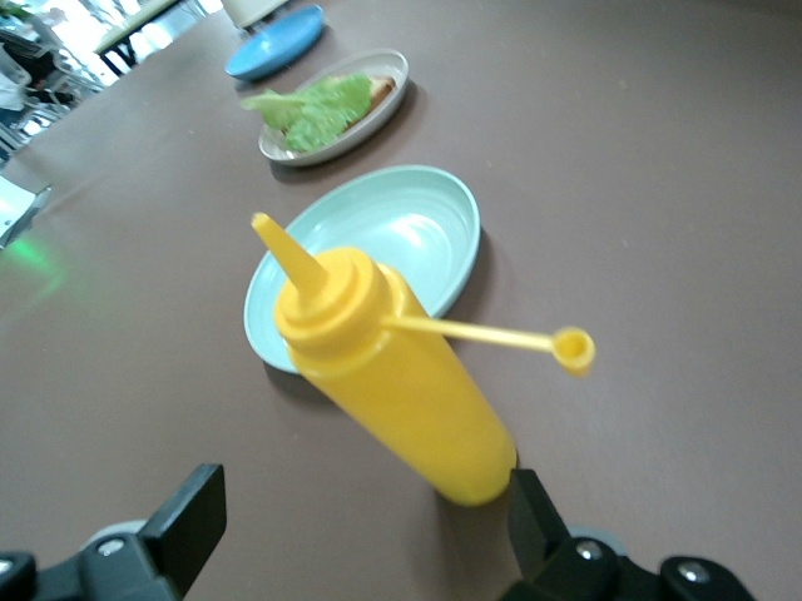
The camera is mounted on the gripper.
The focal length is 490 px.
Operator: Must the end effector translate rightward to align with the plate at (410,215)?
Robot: Yep
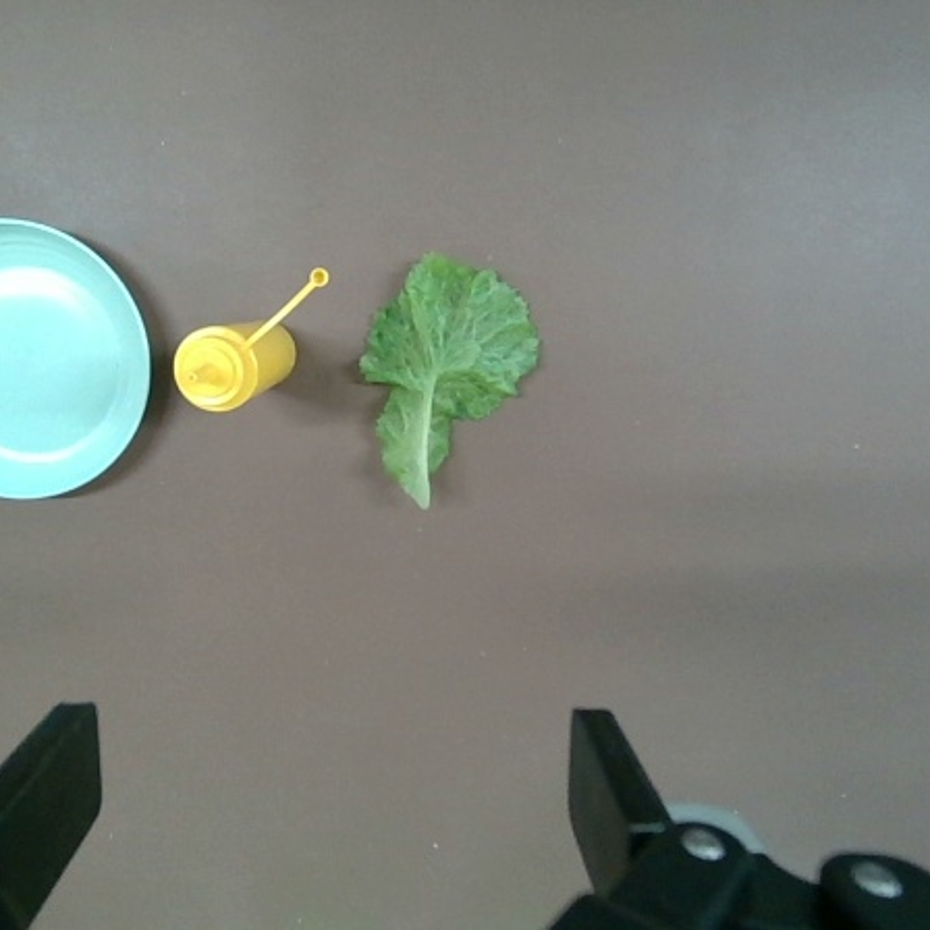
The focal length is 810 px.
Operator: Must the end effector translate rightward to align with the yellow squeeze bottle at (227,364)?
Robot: Nope
